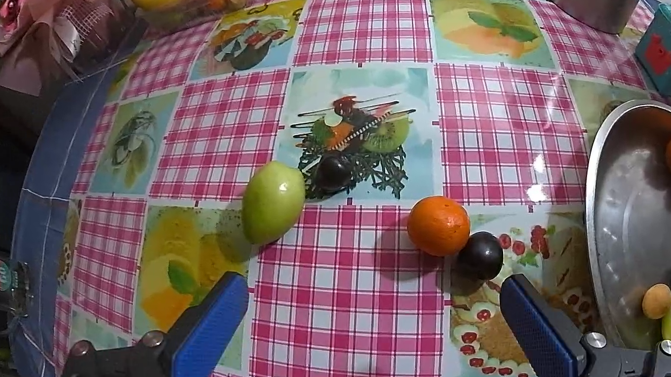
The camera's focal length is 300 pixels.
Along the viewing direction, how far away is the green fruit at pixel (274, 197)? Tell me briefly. In this image, the depth of the green fruit at pixel (274, 197) is roughly 0.172 metres.
